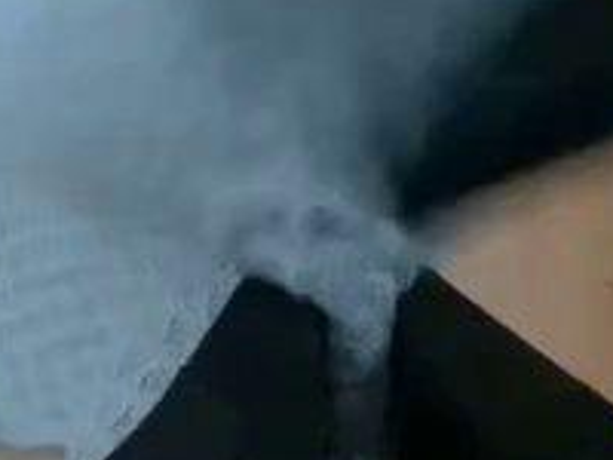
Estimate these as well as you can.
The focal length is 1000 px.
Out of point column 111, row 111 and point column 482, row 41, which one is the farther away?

point column 111, row 111

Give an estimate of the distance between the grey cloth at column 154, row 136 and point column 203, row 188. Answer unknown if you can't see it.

0.013 m

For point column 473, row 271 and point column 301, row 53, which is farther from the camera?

point column 473, row 271

